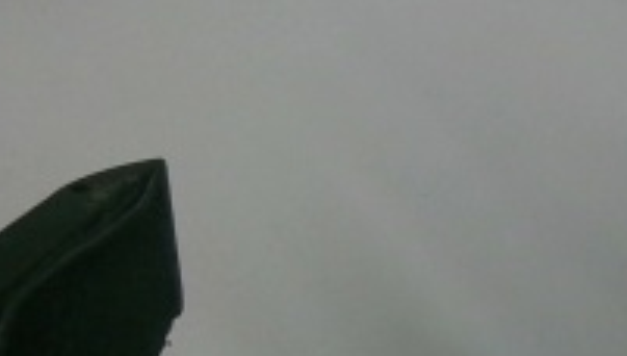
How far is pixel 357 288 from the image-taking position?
0.185m

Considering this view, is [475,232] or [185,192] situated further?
[185,192]

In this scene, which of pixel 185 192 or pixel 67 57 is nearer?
pixel 185 192

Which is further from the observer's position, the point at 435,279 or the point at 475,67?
the point at 475,67

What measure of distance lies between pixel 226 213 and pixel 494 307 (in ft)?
0.268

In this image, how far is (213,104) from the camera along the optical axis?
0.227 meters

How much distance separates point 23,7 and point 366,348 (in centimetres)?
18.5

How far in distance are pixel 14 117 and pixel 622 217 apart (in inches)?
7.67

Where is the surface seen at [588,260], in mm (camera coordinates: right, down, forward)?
(73, 22, 172)

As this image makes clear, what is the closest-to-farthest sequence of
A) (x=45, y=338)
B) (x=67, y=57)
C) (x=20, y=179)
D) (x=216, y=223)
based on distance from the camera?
(x=45, y=338), (x=216, y=223), (x=20, y=179), (x=67, y=57)

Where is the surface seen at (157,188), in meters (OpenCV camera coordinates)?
(-0.018, 0.001, 0.085)

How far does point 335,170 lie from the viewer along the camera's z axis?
20.5 centimetres

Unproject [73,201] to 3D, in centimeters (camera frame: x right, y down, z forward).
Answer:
(-2.5, 0.2, 8.1)

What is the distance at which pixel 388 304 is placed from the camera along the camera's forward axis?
7.09 inches

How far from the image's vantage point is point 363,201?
0.197 metres

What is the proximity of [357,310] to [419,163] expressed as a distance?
4.7 cm

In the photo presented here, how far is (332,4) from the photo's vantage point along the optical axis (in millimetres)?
239

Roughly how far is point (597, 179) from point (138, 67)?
15.5 centimetres

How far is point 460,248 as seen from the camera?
0.183 meters

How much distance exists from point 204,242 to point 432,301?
0.221 ft

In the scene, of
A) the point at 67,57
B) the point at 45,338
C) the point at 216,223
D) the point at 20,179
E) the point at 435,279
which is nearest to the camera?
the point at 45,338

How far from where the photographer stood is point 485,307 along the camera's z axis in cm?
17.3

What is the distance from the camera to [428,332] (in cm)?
17.4
